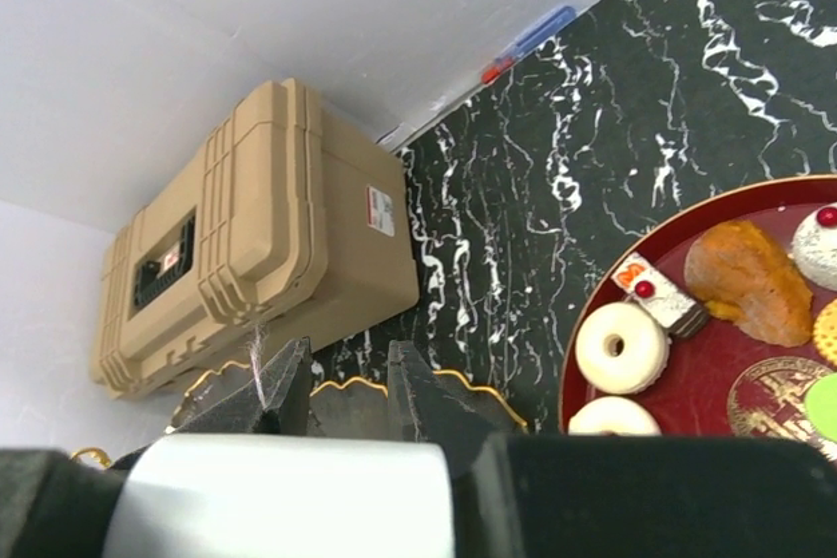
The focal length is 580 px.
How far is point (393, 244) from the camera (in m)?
0.64
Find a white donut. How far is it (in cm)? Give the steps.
Location: (623, 340)
Opposite edges: (588, 317), (653, 382)
Size in pixels = sqrt((653 - 588)^2 + (382 - 317)^2) = 92 px
Physical size ≈ 6.8 cm
Depth = focal length * physical size / size in pixels = 580 * 6.8 / 92 = 42.9 cm
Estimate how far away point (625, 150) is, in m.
0.51
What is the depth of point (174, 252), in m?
0.67
